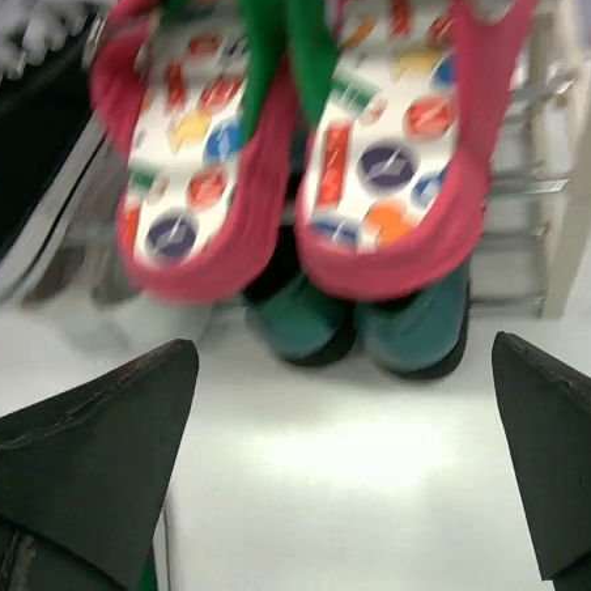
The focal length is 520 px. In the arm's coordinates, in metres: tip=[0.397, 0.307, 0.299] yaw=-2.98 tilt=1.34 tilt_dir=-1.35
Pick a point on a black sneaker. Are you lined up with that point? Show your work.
Black sneaker: pixel (22, 149)
Spot straight below the gripper: (452, 461)
Gap right in the image ≈ -0.190 m
Gap up in the image ≈ 0.139 m
Image right, in the arm's axes = (cos(yaw), sin(yaw)) = (cos(-2.98), sin(-2.98)) = (-0.987, -0.161)
Image up, in the arm's axes = (-sin(yaw), cos(yaw)) = (0.161, -0.987)
Move = gap right × image right + gap up × image up = -0.190 × (-0.987, -0.161) + 0.139 × (0.161, -0.987) = (0.210, -0.107) m
Target = tip + move = (0.397, 0.307) + (0.210, -0.107) = (0.607, 0.200) m
Distance to move = √(0.210² + (-0.107)²) = 0.236 m
Lined up (within 0.02 m)? 0.236 ≥ 0.02, so no
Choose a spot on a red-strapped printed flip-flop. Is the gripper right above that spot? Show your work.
Red-strapped printed flip-flop: pixel (199, 212)
Spot straight below the gripper: (452, 461)
Gap right in the image ≈ -0.080 m
Gap up in the image ≈ 0.084 m
Image right, in the arm's axes = (cos(yaw), sin(yaw)) = (cos(-2.98), sin(-2.98)) = (-0.987, -0.161)
Image up, in the arm's axes = (-sin(yaw), cos(yaw)) = (0.161, -0.987)
Move = gap right × image right + gap up × image up = -0.080 × (-0.987, -0.161) + 0.084 × (0.161, -0.987) = (0.092, -0.070) m
Target = tip + move = (0.397, 0.307) + (0.092, -0.070) = (0.489, 0.237) m
Distance to move = √(0.092² + (-0.070)²) = 0.116 m
Lined up (within 0.02 m)? 0.116 ≥ 0.02, so no
